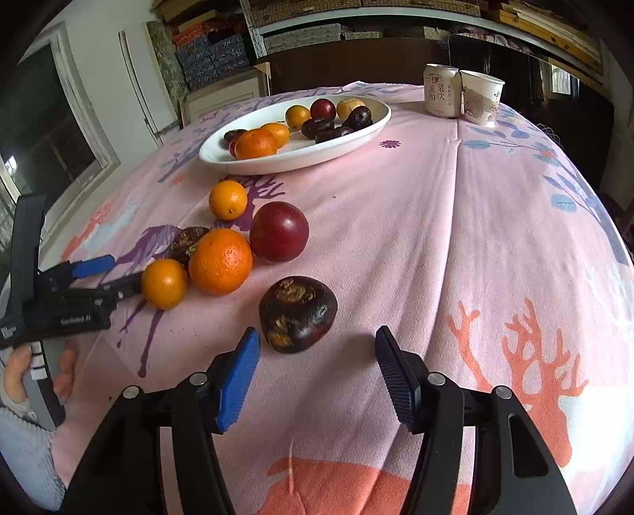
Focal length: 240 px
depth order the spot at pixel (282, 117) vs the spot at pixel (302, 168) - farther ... The spot at pixel (282, 117)
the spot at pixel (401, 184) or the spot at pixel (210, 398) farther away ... The spot at pixel (401, 184)
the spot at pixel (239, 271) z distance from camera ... 5.7 inches
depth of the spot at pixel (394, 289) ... 5.4 inches
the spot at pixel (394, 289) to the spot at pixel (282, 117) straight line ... 14.3 inches
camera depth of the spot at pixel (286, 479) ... 3.3 inches
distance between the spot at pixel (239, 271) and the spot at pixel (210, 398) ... 3.4 inches
